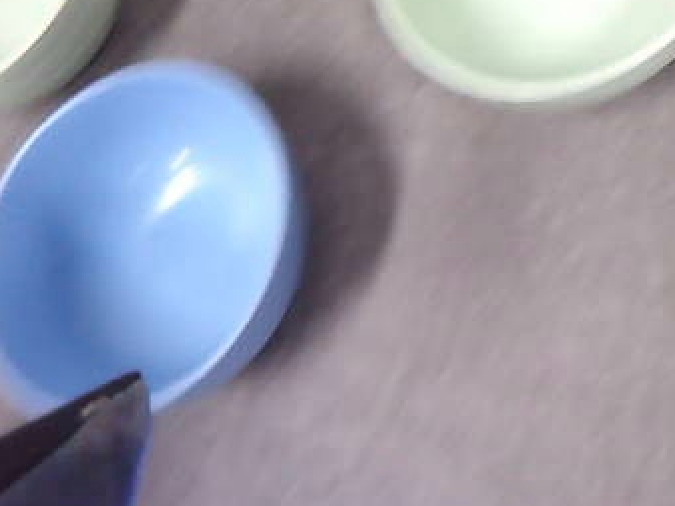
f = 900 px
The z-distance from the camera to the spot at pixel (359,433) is 35.0 centimeters.
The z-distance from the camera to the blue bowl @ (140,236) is 41.6 centimeters.
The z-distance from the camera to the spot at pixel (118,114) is 38.9 centimeters.
